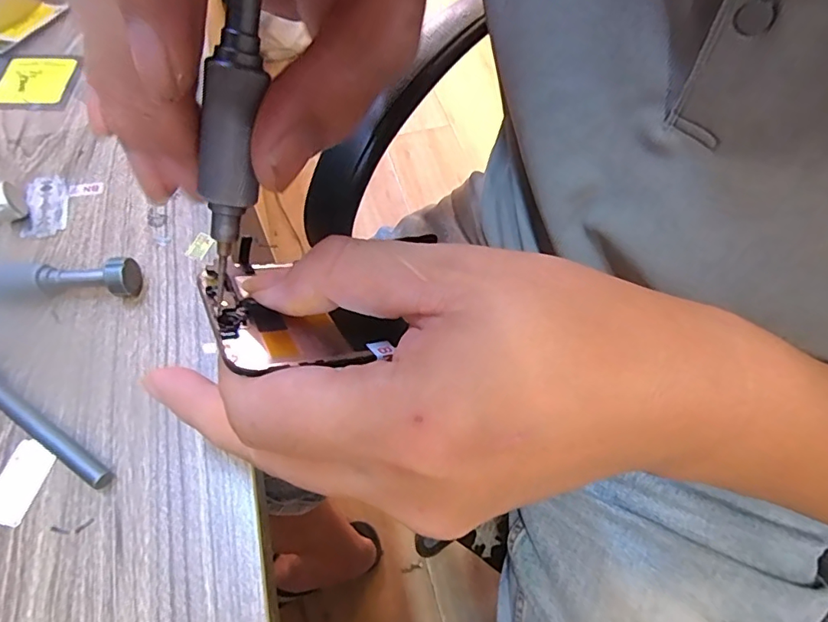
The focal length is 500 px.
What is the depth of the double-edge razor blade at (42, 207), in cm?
26.3
